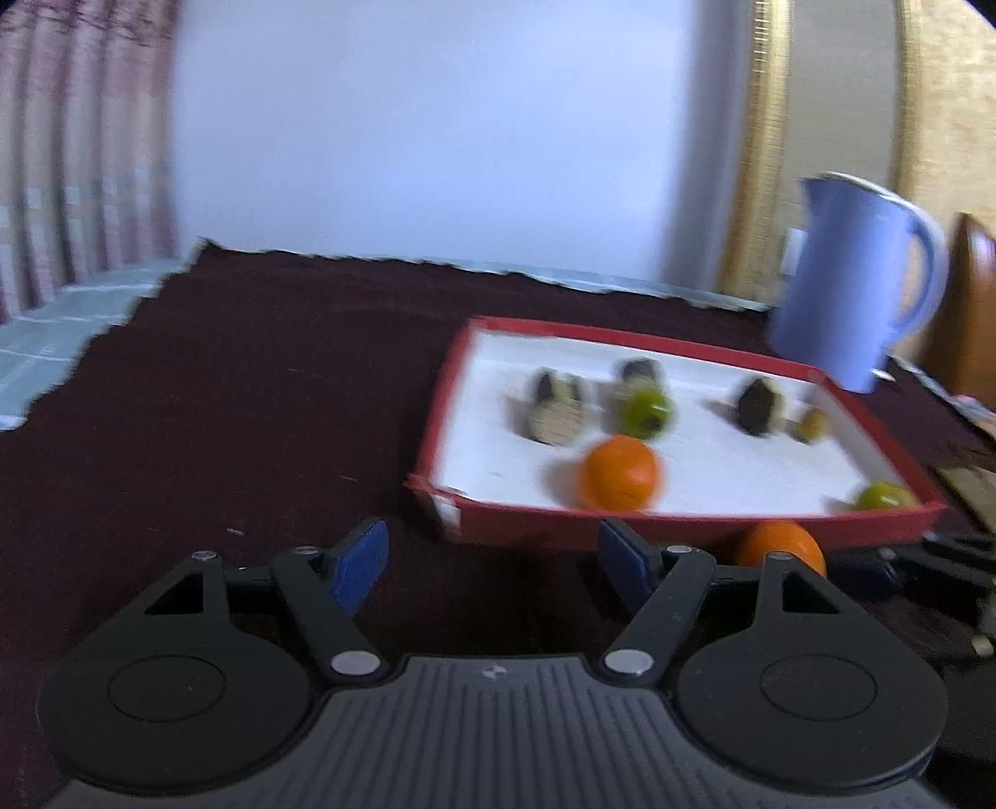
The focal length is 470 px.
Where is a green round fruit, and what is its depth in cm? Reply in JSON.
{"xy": [645, 411], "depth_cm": 26.6}
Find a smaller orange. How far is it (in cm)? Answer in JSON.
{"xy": [769, 537], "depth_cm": 15.9}
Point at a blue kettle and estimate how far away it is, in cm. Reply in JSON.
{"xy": [838, 318], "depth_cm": 39.0}
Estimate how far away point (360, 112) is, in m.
0.743
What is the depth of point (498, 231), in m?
0.848
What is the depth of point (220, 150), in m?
0.784
